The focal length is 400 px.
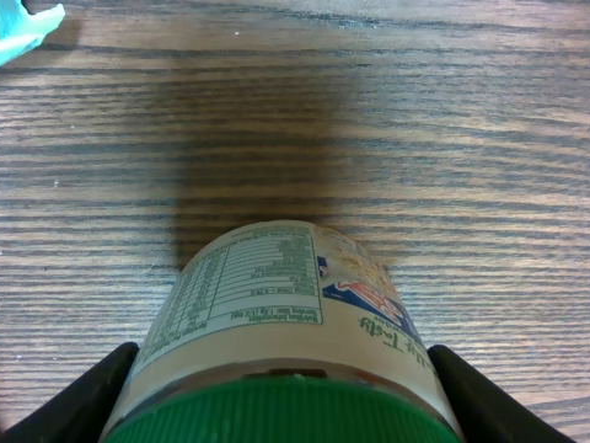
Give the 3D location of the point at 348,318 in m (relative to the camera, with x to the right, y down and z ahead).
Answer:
(0.010, 0.017, 0.071)

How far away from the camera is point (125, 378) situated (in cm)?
7.5

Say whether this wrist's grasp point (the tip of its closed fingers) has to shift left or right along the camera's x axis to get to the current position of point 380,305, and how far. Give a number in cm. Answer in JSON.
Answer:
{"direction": "right", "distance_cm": 1.7}

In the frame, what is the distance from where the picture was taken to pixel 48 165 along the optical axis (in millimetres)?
105

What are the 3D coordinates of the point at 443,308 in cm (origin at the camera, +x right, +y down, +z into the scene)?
(4.6, 2.7, 12.5)

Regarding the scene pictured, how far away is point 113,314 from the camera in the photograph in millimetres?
122

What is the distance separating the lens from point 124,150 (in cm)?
10.4

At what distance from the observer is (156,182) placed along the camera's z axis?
0.353 feet

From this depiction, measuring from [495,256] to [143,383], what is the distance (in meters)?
0.101

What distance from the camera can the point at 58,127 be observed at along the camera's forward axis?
101mm

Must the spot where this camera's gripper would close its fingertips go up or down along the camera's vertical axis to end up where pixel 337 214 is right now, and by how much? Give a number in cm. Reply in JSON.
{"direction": "up", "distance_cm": 3.6}

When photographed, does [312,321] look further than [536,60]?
No

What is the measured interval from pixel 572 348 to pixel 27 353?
17.8 cm

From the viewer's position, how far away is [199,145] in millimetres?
104

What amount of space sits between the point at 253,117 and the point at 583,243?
0.103m

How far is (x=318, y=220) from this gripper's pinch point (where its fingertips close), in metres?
0.040

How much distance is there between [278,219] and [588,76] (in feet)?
0.289

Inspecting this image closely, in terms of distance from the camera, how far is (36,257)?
115 mm

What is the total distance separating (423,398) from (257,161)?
0.225 ft

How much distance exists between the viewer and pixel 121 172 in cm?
10.6

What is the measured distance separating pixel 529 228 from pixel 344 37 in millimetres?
76

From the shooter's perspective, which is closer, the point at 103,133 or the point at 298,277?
the point at 298,277

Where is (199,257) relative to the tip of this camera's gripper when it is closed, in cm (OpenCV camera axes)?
(-2.5, -2.5, 1.1)

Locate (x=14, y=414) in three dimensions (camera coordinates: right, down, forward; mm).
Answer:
(-96, 66, 136)

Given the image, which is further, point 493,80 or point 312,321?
point 493,80
